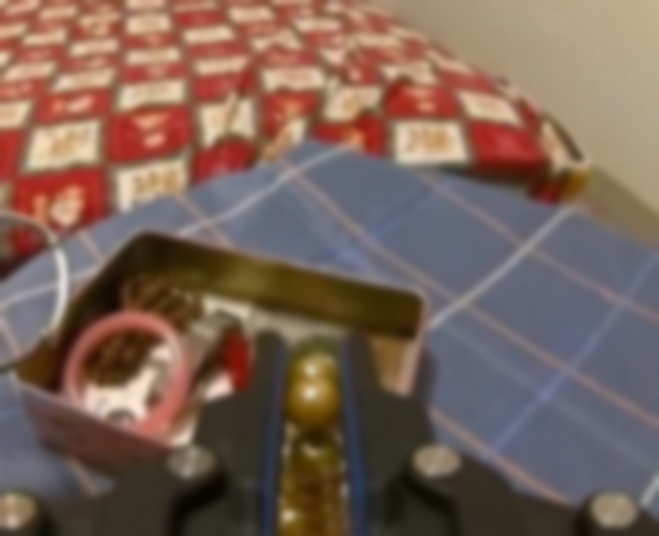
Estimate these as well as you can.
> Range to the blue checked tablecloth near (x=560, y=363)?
14.3 inches
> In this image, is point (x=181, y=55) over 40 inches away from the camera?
nope
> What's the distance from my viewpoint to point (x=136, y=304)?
14.2 inches
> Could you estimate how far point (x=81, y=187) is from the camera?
19.8 inches
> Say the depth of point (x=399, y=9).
94.4 inches
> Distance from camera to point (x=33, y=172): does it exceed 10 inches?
yep
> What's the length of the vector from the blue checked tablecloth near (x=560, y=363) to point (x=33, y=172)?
19.3 inches
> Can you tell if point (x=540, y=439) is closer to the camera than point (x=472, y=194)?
yep
